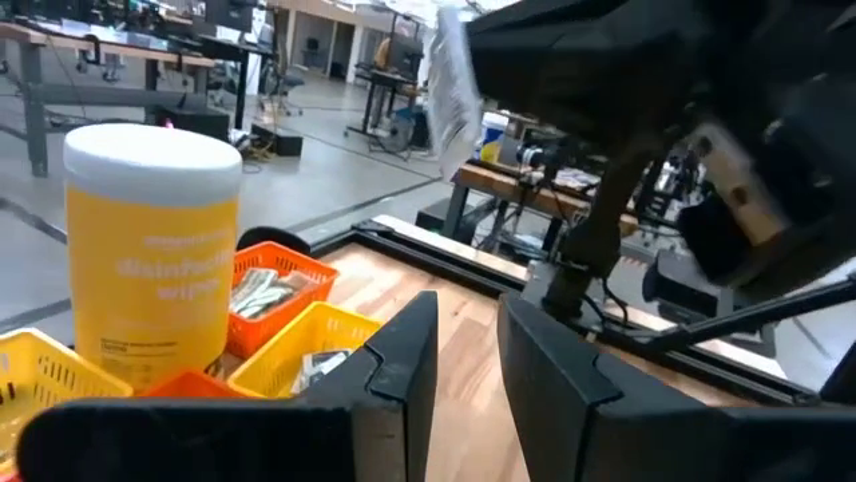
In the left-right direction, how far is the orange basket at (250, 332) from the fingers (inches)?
7.0 left

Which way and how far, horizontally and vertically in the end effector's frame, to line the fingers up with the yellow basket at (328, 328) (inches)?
4.7 left; 7.2 down

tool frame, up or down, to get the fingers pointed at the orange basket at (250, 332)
down

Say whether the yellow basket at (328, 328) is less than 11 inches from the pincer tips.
Nope

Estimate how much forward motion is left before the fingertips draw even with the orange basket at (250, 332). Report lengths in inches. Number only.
10.0

